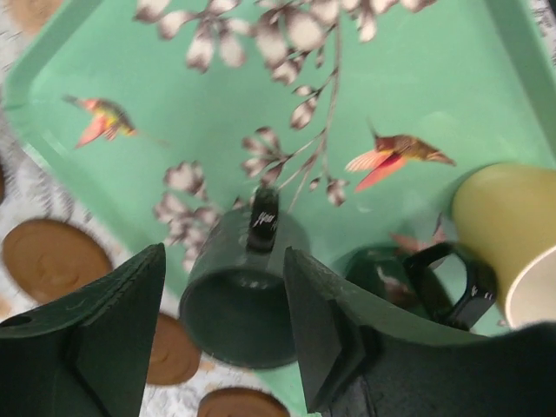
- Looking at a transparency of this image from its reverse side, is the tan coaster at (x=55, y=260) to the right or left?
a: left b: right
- b
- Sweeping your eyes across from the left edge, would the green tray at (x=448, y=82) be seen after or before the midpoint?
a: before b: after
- b
